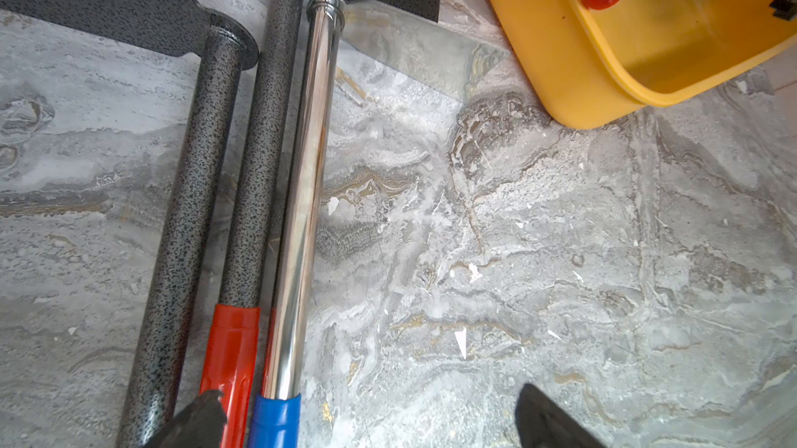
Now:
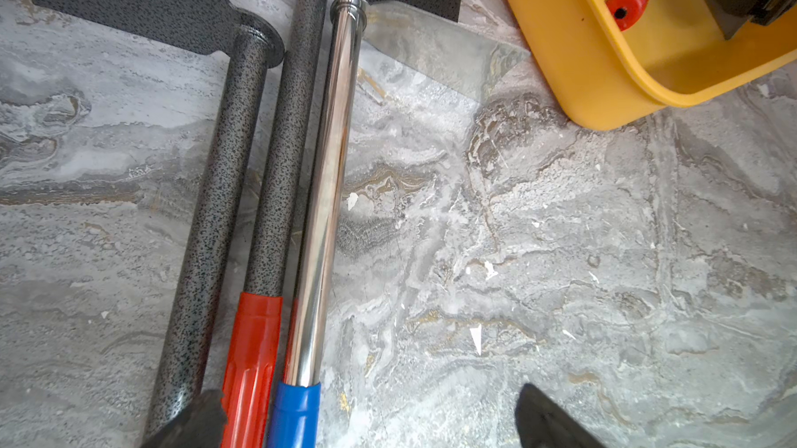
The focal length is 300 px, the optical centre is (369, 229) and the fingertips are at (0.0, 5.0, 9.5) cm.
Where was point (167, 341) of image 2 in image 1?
[137, 358]
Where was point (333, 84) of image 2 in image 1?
[310, 86]
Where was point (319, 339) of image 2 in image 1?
[299, 349]
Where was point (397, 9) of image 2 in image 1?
[376, 8]
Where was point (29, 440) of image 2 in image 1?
out of view
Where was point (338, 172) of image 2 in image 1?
[315, 177]
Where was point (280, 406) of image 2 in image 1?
[258, 420]
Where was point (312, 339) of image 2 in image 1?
[291, 350]
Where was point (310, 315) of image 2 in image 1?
[288, 324]
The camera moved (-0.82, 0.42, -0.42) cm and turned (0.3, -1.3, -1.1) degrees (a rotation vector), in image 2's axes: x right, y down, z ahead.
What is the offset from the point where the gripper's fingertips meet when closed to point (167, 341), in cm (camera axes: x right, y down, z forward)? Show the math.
Same point in image 1: (137, 358)
Lens distortion: small
Without the rotation = (137, 358) rotated by (-0.3, 1.3, 1.1) degrees = (145, 353)
Shift in x = 145 − 167 = -22 px
Pixels from centre = 145 − 369 = -224 px
Depth = (focal length × move right − pixels from centre × move ahead) / shift = (300 × (-0.82) − (-224) × (-0.42)) / (-22) = (-246 − 94.08) / (-22) = -340.08 / (-22) = 15.5 cm
Right of the camera ≈ -10.4 cm
Down from the camera ≈ 5.4 cm
Offset = (right, down, depth) − fingertips = (-10.4, 5.4, 15.5) − (0.0, 5.0, 9.5) = (-10.4, 0.4, 6.0) cm
Between the fingers? no
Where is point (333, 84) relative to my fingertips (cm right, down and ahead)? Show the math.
Same point in image 1: (310, 86)
Lens distortion: small
Without the rotation = (310, 86) rotated by (-0.3, 1.3, 1.1) degrees = (320, 87)
Shift in x = 320 − 333 = -13 px
Pixels from centre = 320 − 369 = -49 px
Depth = (focal length × move right − pixels from centre × move ahead) / shift = (300 × (-0.82) − (-49) × (-0.42)) / (-13) = (-246 − 20.58) / (-13) = -266.58 / (-13) = 20.5 cm
Right of the camera ≈ -2.4 cm
Down from the camera ≈ -9.3 cm
Offset = (right, down, depth) − fingertips = (-2.4, -9.3, 20.5) − (0.0, 5.0, 9.5) = (-2.4, -14.3, 11.0) cm
Between the fingers? no
